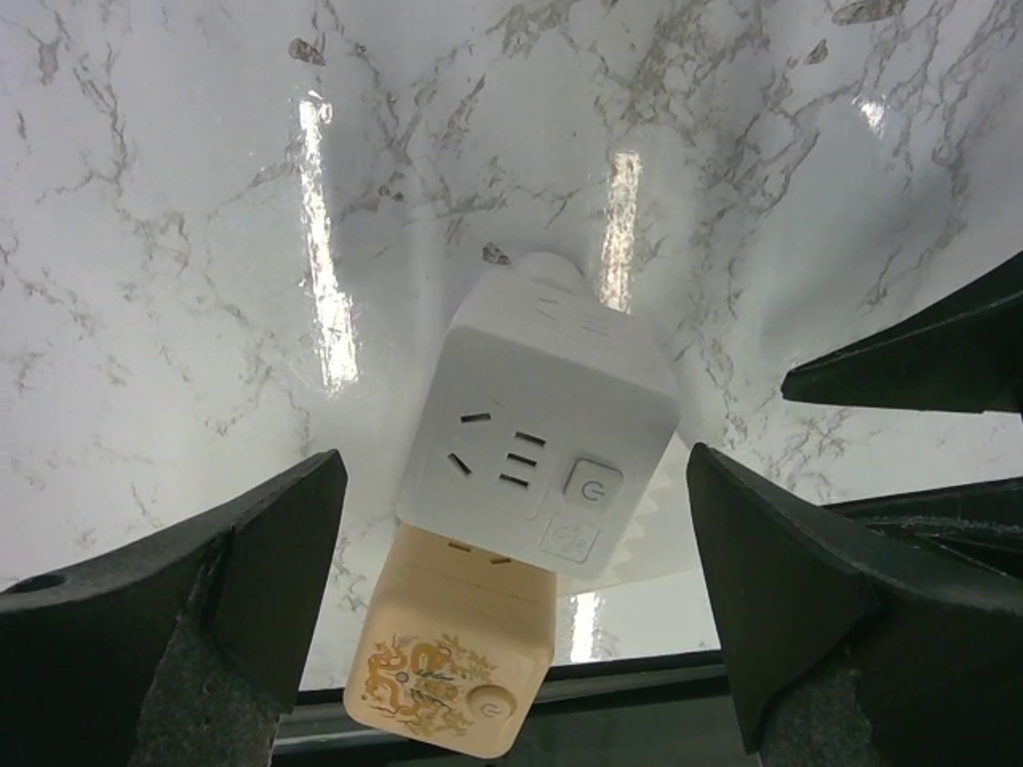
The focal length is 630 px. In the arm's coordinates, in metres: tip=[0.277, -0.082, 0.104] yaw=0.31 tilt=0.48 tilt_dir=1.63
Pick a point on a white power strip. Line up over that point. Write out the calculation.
White power strip: pixel (549, 424)
Where the gripper would land: (511, 455)
Offset right in the picture ≈ 0.009 m
Offset up in the picture ≈ 0.009 m
Picture right, in the arm's axes = (cos(yaw), sin(yaw)) = (cos(0.31), sin(0.31)) = (0.952, 0.305)
Picture up, in the arm's axes = (-sin(yaw), cos(yaw)) = (-0.305, 0.952)
Move = offset right × picture right + offset up × picture up = 0.009 × (0.952, 0.305) + 0.009 × (-0.305, 0.952) = (0.006, 0.011) m
Target = tip + move = (0.277, -0.082) + (0.006, 0.011) = (0.283, -0.071) m
Length of the move = √(0.006² + 0.011²) = 0.013 m
Lined up to begin with (within 0.02 m)? 0.013 < 0.02, so yes
